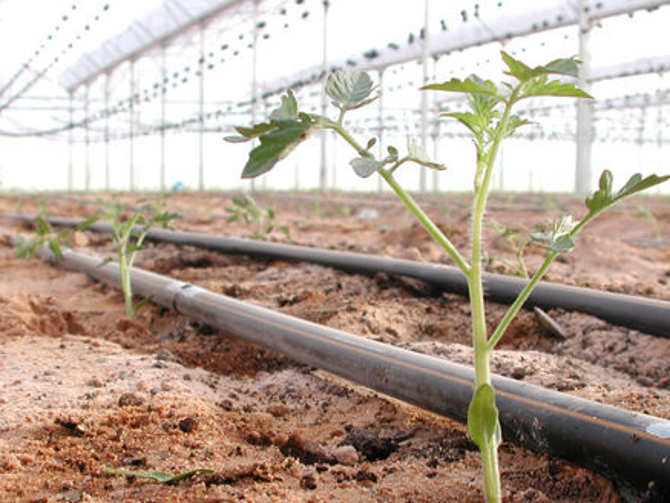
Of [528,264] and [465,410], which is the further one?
[528,264]

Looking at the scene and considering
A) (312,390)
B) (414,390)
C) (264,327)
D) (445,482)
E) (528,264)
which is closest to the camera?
(445,482)

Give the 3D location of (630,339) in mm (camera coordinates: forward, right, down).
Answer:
(2425, 1022, 305)

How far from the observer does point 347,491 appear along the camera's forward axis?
1273 millimetres

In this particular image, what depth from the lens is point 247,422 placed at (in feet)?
5.49

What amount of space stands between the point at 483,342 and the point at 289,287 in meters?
2.52

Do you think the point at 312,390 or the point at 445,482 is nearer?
the point at 445,482

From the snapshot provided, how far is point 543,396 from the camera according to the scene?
4.63ft

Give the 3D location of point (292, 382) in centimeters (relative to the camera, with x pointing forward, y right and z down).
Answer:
(204, -12, 37)

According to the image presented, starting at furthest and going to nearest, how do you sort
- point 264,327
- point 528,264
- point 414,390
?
point 528,264 → point 264,327 → point 414,390

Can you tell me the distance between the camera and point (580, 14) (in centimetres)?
1320

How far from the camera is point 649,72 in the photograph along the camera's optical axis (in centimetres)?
2089

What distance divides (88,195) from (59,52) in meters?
4.41

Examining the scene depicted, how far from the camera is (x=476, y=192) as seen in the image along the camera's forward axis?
1058mm

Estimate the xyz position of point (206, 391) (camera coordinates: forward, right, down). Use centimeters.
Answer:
(192, -34, 37)

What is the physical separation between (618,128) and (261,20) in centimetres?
2126

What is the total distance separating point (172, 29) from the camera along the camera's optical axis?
67.4ft

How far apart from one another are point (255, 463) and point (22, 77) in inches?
1066

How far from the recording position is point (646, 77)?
23.7 metres

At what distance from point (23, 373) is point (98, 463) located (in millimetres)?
743

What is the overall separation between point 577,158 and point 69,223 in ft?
32.1

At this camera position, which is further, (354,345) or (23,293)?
(23,293)

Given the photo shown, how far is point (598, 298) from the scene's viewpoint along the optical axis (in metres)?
2.57
